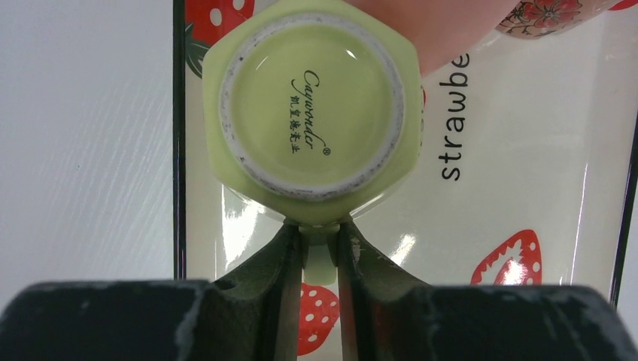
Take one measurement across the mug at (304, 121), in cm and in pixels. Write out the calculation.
Real span ~ 6.4 cm
Edges: (207, 52), (393, 185)
Span in pixels = sqrt((393 - 207)**2 + (185 - 52)**2) = 229 px
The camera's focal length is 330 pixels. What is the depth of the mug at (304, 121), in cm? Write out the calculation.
Depth = focal length * real span / span in pixels = 330 * 6.4 / 229 = 9.2 cm
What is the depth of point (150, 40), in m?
0.188
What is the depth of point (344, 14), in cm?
8.7
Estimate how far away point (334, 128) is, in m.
0.087
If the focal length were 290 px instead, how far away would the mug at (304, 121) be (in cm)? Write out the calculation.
Depth = focal length * real span / span in pixels = 290 * 6.4 / 229 = 8.1 cm
